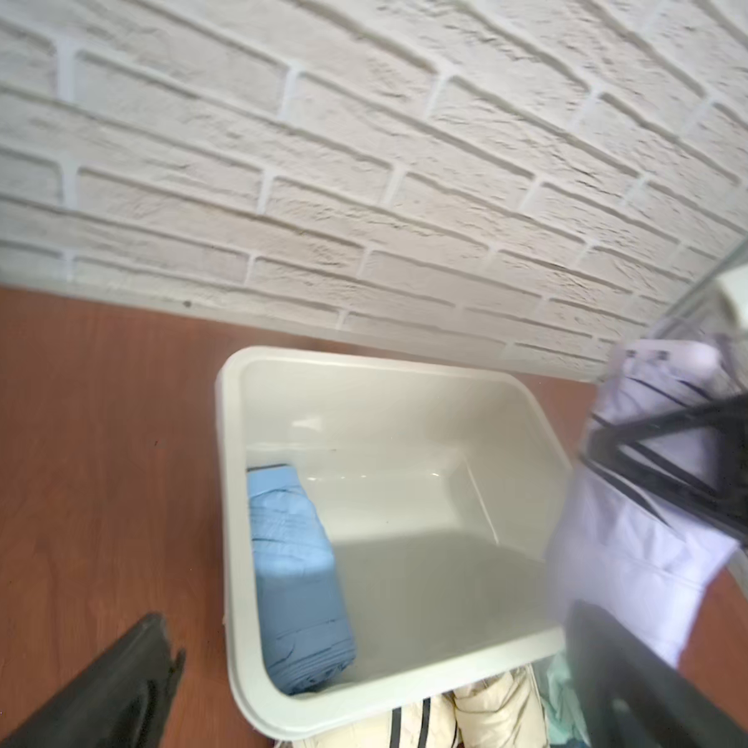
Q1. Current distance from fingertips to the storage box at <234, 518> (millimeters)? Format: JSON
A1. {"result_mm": 152}

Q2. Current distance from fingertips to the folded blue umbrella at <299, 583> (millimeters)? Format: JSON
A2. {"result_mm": 243}

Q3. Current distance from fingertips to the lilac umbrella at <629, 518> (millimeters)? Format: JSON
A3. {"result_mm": 171}

